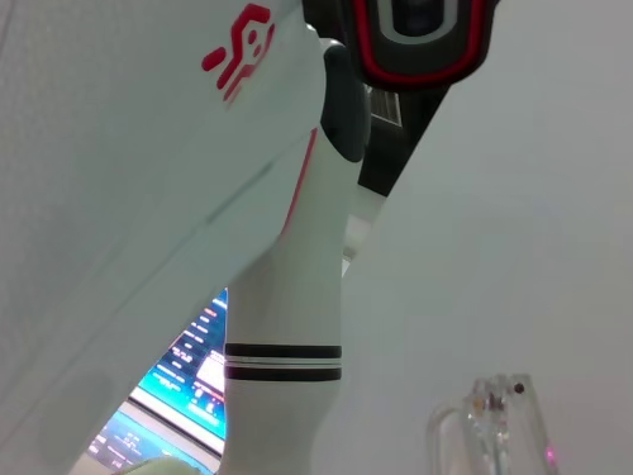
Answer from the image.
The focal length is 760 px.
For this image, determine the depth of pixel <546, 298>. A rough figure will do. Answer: It's roughly 79 cm from the lens.
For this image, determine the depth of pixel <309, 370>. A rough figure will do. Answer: It's roughly 44 cm from the lens.
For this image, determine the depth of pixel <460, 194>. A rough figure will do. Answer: It's roughly 83 cm from the lens.
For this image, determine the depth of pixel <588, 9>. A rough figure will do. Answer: It's roughly 88 cm from the lens.
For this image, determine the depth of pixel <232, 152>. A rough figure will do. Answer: It's roughly 27 cm from the lens.
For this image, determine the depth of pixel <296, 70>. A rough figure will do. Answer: It's roughly 28 cm from the lens.
